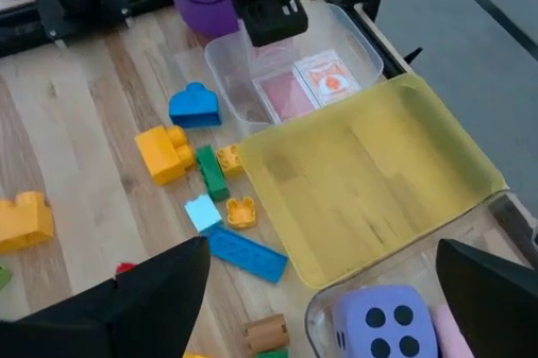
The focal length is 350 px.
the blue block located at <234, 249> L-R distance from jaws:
7.9cm to the left
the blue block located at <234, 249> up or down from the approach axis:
down
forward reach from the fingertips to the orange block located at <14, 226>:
24.7cm
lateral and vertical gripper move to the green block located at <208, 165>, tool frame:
11.4cm to the left, 5.9cm down
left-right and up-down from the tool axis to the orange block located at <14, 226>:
32.2cm to the left, 11.3cm down
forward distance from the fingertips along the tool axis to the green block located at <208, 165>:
30.8cm
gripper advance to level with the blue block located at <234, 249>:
25.5cm
